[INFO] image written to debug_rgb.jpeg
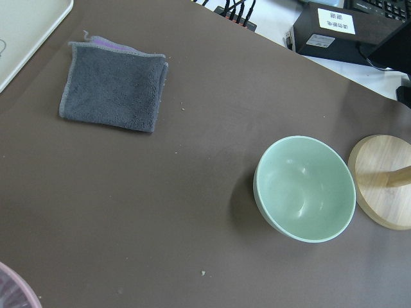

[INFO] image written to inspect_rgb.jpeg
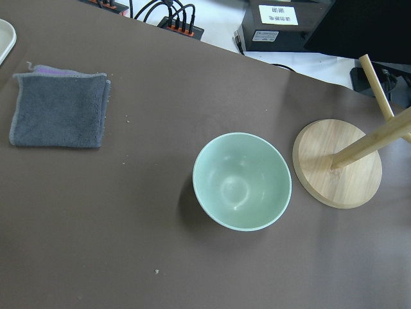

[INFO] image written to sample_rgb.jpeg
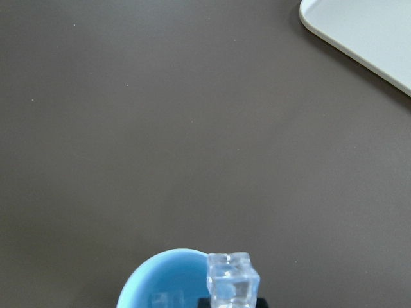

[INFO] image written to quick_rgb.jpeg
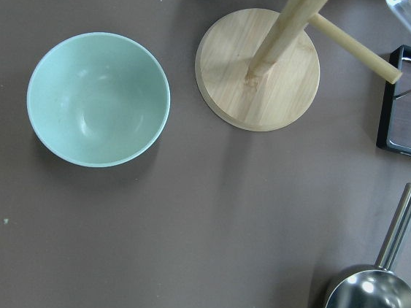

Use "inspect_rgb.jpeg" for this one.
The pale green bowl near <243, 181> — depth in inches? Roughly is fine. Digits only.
17
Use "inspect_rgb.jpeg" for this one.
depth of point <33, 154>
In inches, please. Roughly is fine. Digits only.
16
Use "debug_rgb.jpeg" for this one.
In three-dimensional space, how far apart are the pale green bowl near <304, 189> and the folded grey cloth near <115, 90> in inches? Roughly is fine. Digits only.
12
